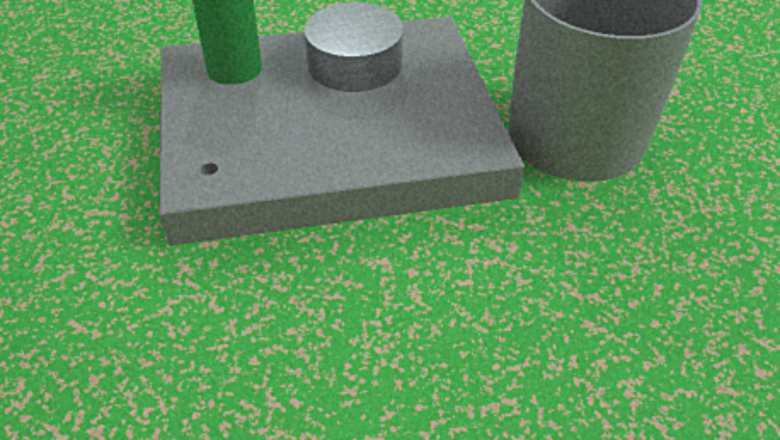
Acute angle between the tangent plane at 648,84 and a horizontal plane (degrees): 89 deg
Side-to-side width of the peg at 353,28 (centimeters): 3.6 cm
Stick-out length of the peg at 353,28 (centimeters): 1.5 cm
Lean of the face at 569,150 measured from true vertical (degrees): 3 deg
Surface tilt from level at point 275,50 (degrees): 0 deg
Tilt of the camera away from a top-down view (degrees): 44 deg
